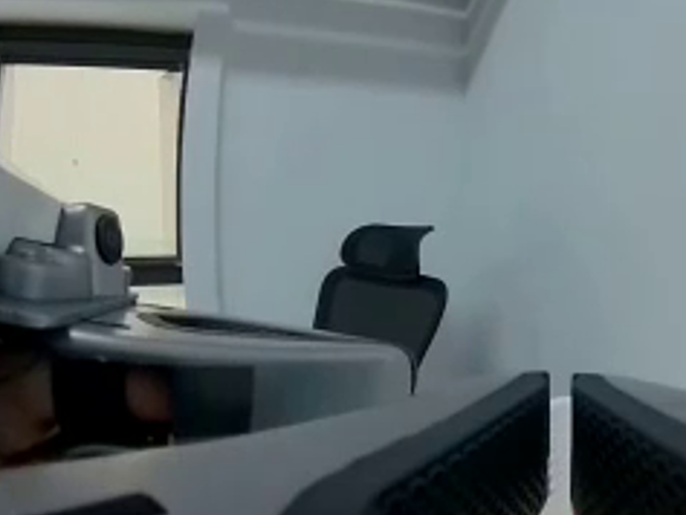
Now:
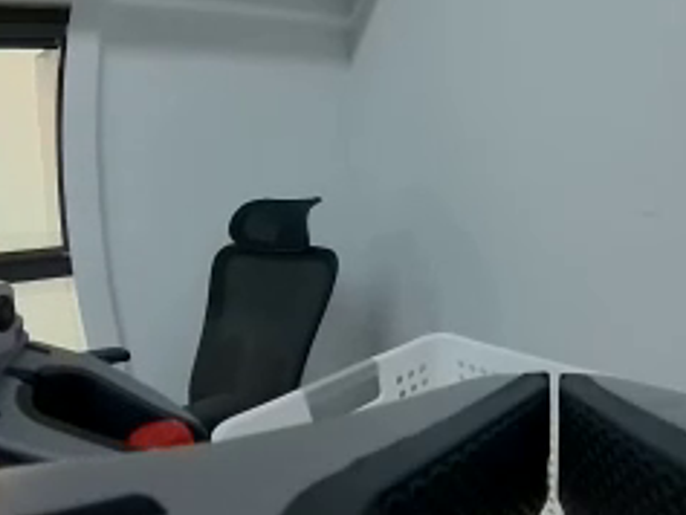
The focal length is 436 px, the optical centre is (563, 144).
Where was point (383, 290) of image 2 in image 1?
[489, 322]
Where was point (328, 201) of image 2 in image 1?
[439, 230]
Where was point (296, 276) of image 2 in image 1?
[405, 303]
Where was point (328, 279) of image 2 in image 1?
[436, 308]
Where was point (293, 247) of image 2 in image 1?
[403, 274]
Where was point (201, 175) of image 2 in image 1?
[317, 197]
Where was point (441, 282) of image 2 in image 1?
[551, 318]
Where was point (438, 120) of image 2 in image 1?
[555, 151]
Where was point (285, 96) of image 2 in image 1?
[400, 125]
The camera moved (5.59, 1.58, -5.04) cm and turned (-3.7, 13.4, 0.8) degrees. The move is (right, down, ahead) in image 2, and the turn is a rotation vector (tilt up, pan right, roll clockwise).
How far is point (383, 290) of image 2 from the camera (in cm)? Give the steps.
Match in image 1: (489, 322)
Lens distortion: too large to triangulate
Depth ≈ 151.4 cm
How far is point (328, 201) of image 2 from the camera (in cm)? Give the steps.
Match in image 1: (439, 230)
Lens distortion: too large to triangulate
Depth ≈ 155.0 cm
